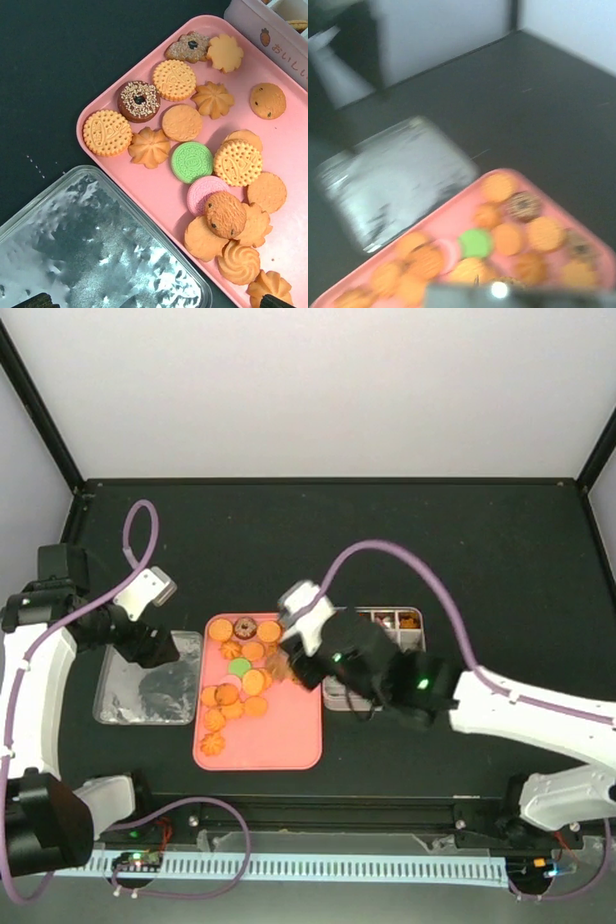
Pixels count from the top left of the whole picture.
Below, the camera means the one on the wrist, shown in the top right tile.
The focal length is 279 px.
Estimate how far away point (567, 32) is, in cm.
68.5
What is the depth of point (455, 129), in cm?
49.4
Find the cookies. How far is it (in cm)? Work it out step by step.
Location: (475, 243)
Edges: (459, 243), (492, 243)
Span in pixels = 492 - 459 = 33 px
Physical span ≈ 4.1 cm
Distance from the camera = focal length · physical span / span in pixels = 279 · 4.1 / 33 = 34.7 cm
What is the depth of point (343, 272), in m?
0.329
